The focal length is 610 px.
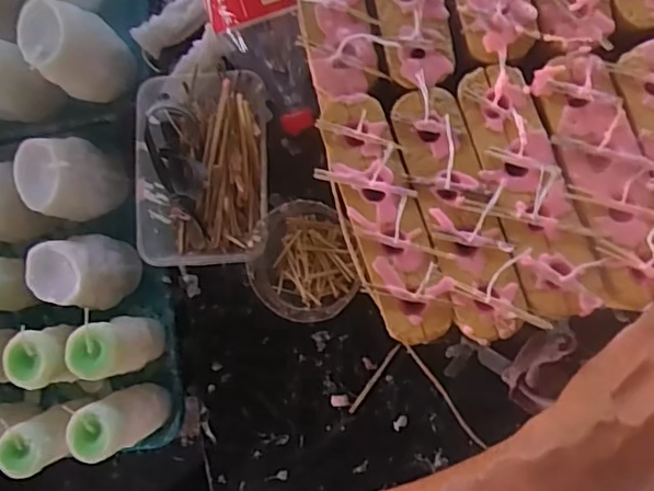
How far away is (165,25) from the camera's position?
1.963 feet

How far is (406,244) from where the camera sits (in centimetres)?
38.1

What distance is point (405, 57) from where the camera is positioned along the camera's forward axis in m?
0.388

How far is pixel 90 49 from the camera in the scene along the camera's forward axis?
23.29 inches

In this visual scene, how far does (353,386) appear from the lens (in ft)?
1.938

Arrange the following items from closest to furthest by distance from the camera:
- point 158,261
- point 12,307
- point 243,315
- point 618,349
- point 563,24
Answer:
1. point 618,349
2. point 563,24
3. point 158,261
4. point 243,315
5. point 12,307

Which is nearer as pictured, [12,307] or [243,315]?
[243,315]

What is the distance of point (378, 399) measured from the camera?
1.932 feet

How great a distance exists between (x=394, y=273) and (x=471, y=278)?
48 mm

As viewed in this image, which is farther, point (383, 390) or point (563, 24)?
point (383, 390)

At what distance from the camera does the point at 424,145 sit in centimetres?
38.6

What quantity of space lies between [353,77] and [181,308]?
34.6 cm

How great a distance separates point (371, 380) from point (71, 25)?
438 millimetres

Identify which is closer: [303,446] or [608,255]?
[608,255]

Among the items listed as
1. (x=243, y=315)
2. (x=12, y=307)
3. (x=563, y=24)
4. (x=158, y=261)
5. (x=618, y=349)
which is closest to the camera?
(x=618, y=349)

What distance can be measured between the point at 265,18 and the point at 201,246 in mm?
221

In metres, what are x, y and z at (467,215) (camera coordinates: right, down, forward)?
(0.088, -0.019, 0.383)

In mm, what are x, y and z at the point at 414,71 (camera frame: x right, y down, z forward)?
(56, -110, 386)

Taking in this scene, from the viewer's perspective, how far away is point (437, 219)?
1.250 feet

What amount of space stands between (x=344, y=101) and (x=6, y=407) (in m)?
0.519

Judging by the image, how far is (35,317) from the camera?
68.8 cm

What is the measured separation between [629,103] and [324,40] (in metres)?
0.193

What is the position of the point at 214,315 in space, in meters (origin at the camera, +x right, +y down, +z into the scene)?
(-0.113, 0.070, 0.614)
